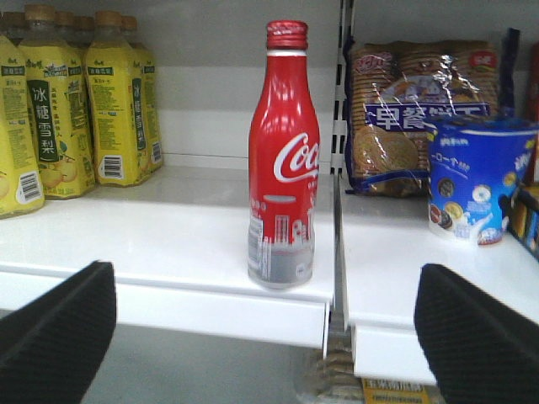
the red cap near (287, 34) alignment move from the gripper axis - 1.3 cm to the right, 6.8 cm up.
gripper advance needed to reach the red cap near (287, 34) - 18.1 cm.
